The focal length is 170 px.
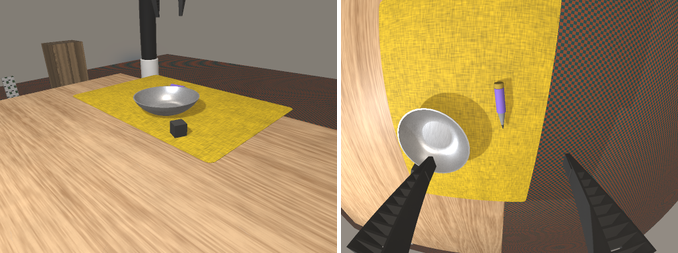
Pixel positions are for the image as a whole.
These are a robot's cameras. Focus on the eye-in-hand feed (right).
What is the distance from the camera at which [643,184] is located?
6.527 ft

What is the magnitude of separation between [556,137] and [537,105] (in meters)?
1.22

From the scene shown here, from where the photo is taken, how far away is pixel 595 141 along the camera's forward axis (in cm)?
153.4

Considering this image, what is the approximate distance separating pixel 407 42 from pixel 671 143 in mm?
2742

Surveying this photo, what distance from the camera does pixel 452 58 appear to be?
0.30 meters

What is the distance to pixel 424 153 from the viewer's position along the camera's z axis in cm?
39.7

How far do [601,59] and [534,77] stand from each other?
3.724 feet

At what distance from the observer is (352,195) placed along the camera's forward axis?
57.4 centimetres

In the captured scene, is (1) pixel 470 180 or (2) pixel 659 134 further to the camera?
(2) pixel 659 134

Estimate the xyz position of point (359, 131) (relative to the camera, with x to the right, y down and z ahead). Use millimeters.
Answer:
(-444, 13, 380)

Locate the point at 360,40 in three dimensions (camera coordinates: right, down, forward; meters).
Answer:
(-0.340, -0.195, 0.259)

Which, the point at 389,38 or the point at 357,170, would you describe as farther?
the point at 357,170

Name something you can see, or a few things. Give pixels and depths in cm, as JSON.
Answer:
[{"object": "marker", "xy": [500, 101], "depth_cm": 32.7}, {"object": "bowl", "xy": [433, 139], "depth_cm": 39.0}]

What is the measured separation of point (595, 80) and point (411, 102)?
1.30 m

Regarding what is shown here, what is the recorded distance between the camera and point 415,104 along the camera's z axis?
0.35m

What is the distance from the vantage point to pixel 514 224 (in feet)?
7.52

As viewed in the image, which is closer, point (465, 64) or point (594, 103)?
point (465, 64)

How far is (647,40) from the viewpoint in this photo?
3.363 feet
